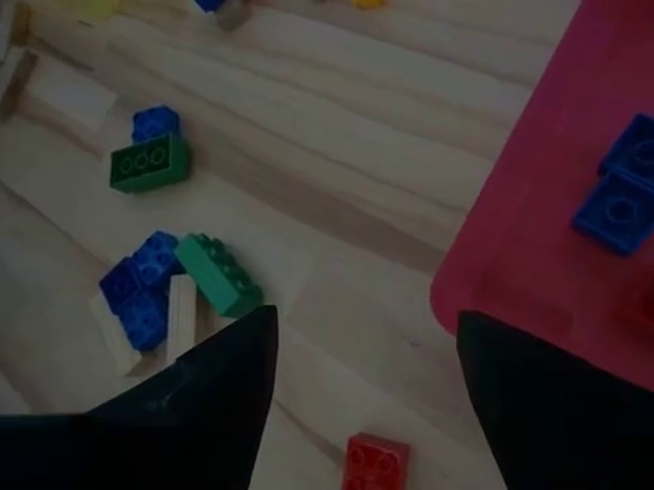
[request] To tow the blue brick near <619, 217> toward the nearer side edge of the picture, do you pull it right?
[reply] Yes.
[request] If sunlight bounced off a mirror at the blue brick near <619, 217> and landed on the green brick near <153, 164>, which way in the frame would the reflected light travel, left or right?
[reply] Left.
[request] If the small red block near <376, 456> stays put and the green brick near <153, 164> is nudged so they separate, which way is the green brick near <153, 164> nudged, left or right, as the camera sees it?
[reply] Left.
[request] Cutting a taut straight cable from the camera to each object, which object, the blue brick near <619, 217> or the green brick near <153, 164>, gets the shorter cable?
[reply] The blue brick.
